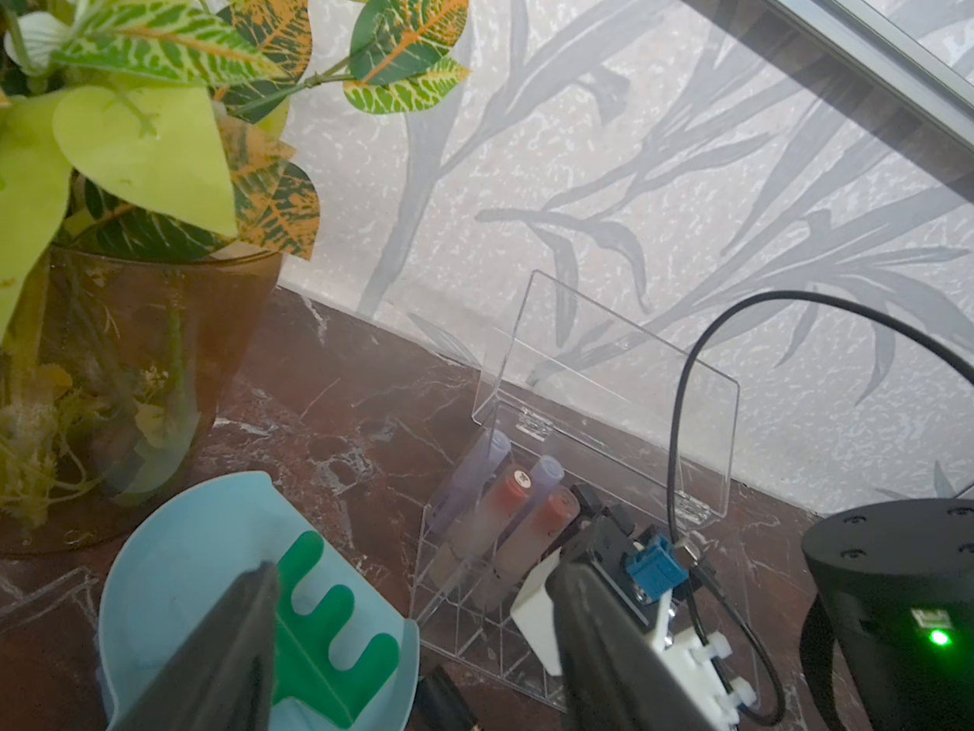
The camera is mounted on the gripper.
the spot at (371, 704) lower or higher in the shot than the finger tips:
lower
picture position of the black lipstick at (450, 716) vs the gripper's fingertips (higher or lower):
lower
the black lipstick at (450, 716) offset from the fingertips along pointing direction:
7.8 cm
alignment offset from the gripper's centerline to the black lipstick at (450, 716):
right by 1.8 cm, down by 19.6 cm
